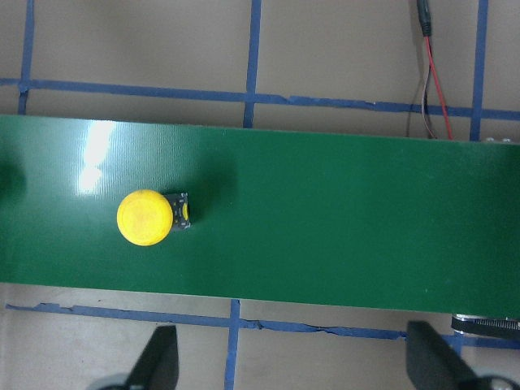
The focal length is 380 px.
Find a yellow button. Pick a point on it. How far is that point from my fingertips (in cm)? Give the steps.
Where the fingertips would meet: at (290, 333), depth ~ 16.0 cm
Yellow button: at (145, 214), depth ~ 28.5 cm
Forward = object depth - fingertip depth = 28.5 - 16.0 = 12.5 cm
Right of the fingertips ~ -10.2 cm
Down from the fingertips ~ -4.3 cm
Straight-line distance = sqrt(forward**2 + right**2 + down**2) = sqrt(12.5**2 + (-10.2)**2 + (-4.3)**2) = 16.7 cm
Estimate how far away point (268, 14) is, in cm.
39.1
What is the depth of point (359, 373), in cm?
40.4
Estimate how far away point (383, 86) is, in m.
0.390
